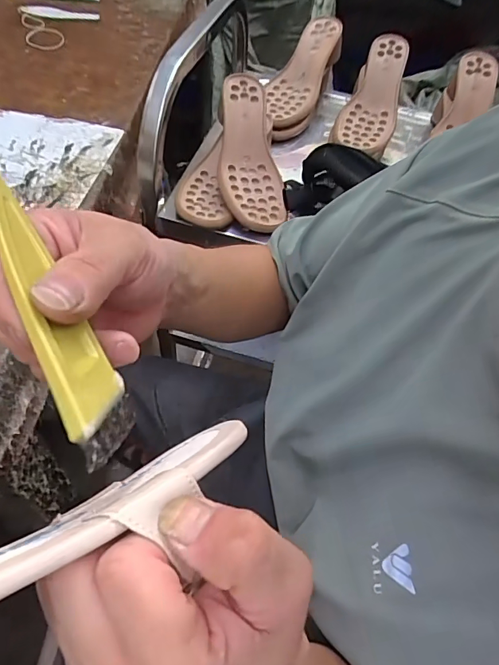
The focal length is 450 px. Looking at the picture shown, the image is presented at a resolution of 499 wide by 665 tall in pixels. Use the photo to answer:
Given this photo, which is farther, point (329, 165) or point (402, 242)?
point (329, 165)

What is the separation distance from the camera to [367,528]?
0.284 m

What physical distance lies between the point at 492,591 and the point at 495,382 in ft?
0.323

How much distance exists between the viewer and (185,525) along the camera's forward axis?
0.146m

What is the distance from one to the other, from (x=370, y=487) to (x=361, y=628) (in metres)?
0.081

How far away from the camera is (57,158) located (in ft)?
2.300

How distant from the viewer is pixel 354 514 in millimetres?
298

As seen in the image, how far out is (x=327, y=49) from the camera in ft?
2.552

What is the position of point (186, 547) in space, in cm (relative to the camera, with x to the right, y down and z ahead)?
(-2.0, 6.8, 14.2)

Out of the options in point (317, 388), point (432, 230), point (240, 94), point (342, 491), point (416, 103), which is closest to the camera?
point (432, 230)

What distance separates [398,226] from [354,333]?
0.081 meters

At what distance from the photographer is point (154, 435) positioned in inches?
25.27

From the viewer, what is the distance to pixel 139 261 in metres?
0.206

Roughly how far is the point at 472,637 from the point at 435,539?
0.144 ft

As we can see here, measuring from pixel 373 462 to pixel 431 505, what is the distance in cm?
4.9

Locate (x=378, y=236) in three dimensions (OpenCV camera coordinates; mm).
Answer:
(93, -69, 323)

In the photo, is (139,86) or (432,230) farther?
(139,86)

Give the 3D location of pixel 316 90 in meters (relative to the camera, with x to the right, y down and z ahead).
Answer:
(0.114, -0.410, 0.759)

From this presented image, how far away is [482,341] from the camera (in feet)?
0.772

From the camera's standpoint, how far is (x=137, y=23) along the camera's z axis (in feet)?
3.290

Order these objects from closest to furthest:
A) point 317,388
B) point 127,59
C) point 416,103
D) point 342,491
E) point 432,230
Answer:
1. point 432,230
2. point 342,491
3. point 317,388
4. point 127,59
5. point 416,103

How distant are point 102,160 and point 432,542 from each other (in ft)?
2.268
